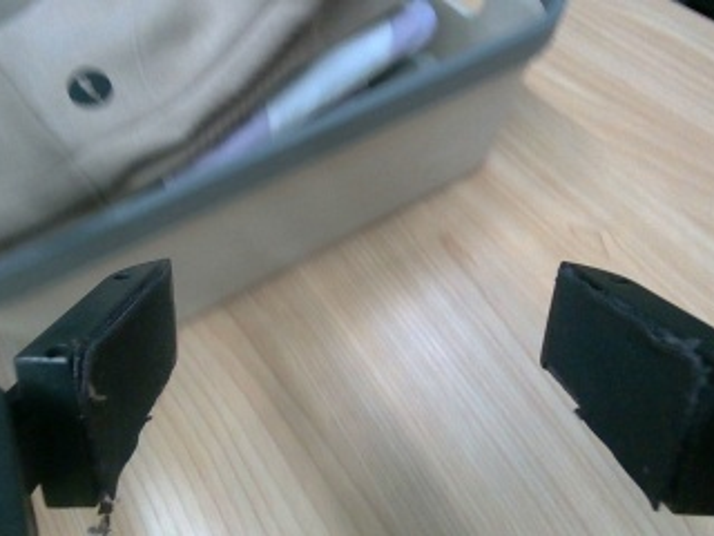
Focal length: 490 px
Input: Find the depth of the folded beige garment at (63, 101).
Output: about 17.6 cm
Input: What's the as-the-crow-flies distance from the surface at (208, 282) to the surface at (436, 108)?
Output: about 11.2 cm
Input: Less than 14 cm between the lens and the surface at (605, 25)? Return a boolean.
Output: false
